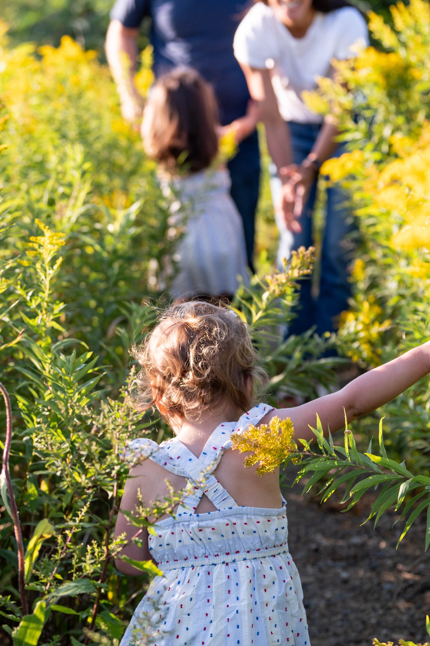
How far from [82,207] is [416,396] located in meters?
0.96

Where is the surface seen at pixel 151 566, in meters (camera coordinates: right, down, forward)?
(-0.09, 0.35, 1.26)

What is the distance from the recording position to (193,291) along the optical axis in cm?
238

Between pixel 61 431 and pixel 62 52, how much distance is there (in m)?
2.68

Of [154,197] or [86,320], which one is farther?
[154,197]

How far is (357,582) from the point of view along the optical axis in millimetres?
2740

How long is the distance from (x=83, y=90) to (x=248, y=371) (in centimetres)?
201

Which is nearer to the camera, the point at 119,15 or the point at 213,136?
the point at 213,136

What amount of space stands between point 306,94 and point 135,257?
33.6 inches

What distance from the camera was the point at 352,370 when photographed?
3547 millimetres

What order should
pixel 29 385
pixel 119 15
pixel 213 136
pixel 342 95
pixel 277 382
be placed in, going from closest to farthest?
pixel 29 385 < pixel 277 382 < pixel 342 95 < pixel 213 136 < pixel 119 15

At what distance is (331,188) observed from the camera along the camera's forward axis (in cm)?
369

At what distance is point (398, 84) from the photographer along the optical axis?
275cm

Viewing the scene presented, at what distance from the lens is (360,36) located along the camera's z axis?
12.0 feet

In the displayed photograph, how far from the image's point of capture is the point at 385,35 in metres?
2.69

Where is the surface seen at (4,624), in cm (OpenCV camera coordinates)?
(-41, 59, 170)

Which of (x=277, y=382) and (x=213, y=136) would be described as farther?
(x=213, y=136)

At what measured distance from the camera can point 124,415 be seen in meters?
1.34

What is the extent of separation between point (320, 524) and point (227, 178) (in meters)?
1.51

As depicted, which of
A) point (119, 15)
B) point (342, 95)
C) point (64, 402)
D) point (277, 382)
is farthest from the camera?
point (119, 15)

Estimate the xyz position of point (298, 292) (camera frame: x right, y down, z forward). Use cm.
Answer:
(18, -7, 197)

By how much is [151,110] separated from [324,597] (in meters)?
1.94

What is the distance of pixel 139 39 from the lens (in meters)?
8.86
